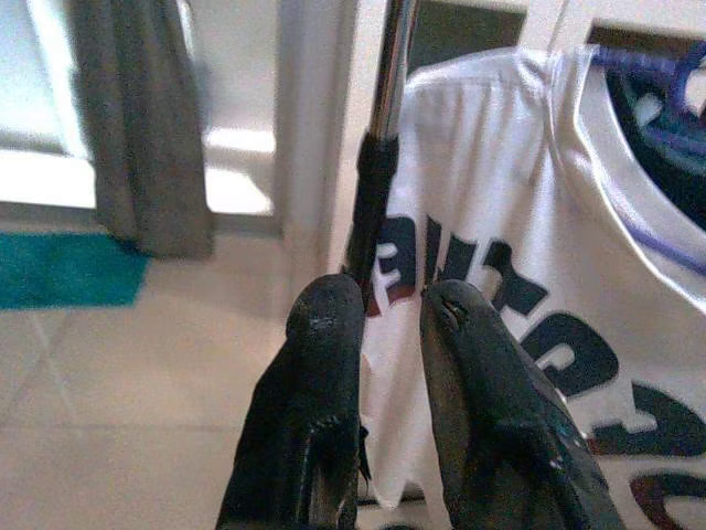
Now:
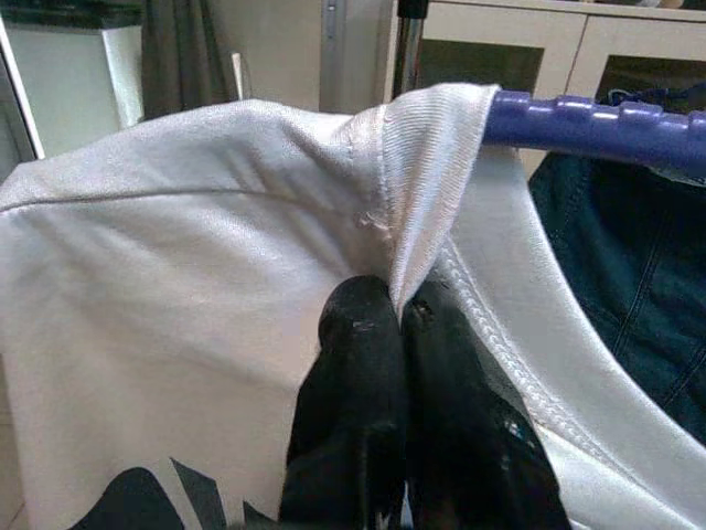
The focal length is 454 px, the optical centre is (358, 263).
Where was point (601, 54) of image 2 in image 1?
[588, 21]
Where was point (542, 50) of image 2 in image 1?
[527, 11]
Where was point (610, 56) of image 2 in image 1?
[596, 24]
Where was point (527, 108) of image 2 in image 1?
moved
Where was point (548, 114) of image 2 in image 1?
moved
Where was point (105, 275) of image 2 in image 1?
out of view
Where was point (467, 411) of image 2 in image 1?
on the gripper
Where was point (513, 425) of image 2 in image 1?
on the gripper
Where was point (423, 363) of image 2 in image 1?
on the gripper
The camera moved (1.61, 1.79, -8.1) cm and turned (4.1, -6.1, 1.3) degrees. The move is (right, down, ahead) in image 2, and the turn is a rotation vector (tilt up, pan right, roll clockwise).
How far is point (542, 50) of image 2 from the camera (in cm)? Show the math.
Same point in image 1: (527, 11)
Lens distortion: small
Corrected for the turn = (527, 11) rotated by (-4.1, 6.1, -1.3) degrees = (571, 37)
Shift in x = 571 - 542 = 29 px
Pixels from centre = 571 - 358 = 213 px
Depth = (focal length × move right - pixels from centre × move ahead) / shift = (454 × 1.61 - 213 × (-8.1)) / 29 = (730.94 - (-1725.3)) / 29 = 2456.24 / 29 = 84.7 cm
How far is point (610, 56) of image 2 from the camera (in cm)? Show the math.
Same point in image 1: (596, 24)
Lens distortion: small
Corrected for the turn = (596, 24) rotated by (-4.1, 6.1, -1.3) degrees = (646, 45)
Shift in x = 646 - 610 = 36 px
Pixels from centre = 646 - 358 = 288 px
Depth = (focal length × move right - pixels from centre × move ahead) / shift = (454 × 1.61 - 288 × (-8.1)) / 36 = (730.94 - (-2332.8)) / 36 = 3063.74 / 36 = 85.1 cm
